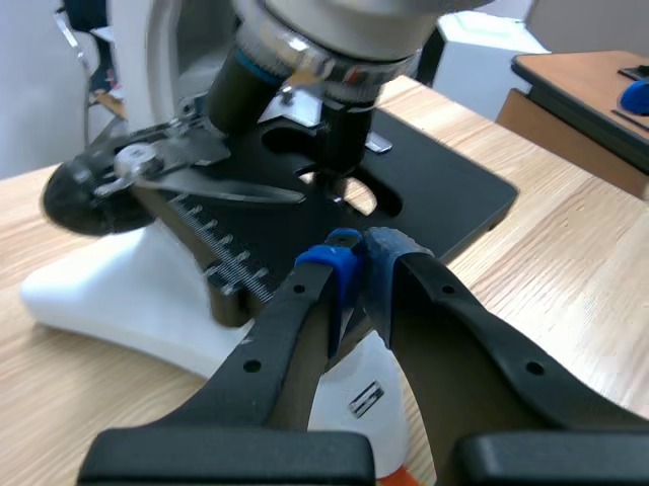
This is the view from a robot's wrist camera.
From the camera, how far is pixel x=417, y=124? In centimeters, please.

The depth is 61.8 centimeters.

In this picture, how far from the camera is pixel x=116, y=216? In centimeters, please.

Pixel x=116, y=216 sits about 22.7 centimeters away.

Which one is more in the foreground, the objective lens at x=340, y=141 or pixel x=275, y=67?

Pixel x=275, y=67 is closest.

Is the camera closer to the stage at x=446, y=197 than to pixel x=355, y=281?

no

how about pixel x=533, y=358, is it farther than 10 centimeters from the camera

no

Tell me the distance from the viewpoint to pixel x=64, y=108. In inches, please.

Pixel x=64, y=108 sits about 48.8 inches away.

